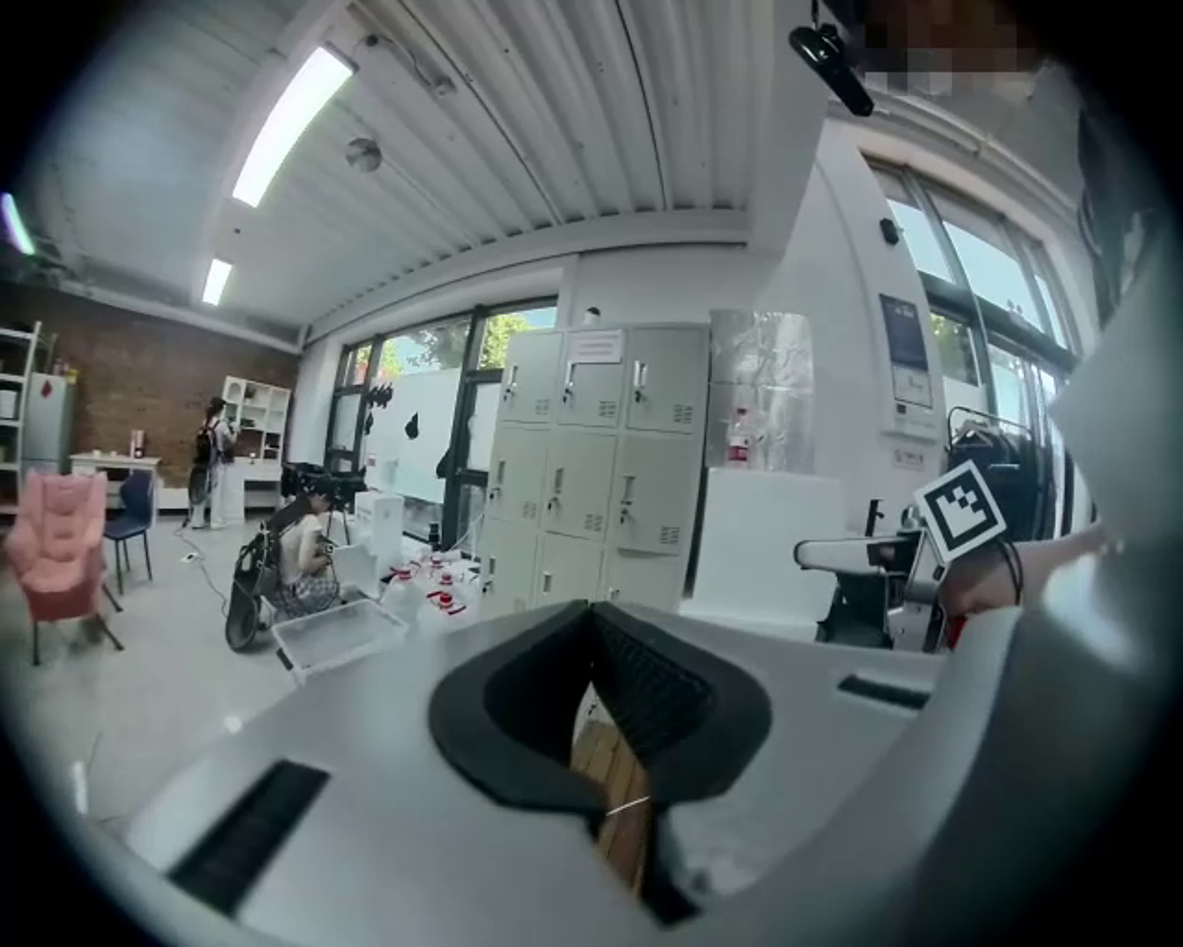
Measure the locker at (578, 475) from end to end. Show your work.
Physical size ≈ 41.9 cm
Endpoints: (571, 534), (584, 432)
Size in the image = √((584 - 571)² + (534 - 432)²) = 103 px
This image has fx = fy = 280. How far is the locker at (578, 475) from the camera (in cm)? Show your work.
Distance = focal length · physical size / size in the image = 280 · 41.9 / 103 = 113.9 cm
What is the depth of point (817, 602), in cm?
75.8
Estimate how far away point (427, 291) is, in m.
2.094
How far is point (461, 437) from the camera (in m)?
2.184
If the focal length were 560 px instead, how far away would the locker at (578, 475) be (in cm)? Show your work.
Distance = focal length · physical size / size in the image = 560 · 41.9 / 103 = 227.8 cm
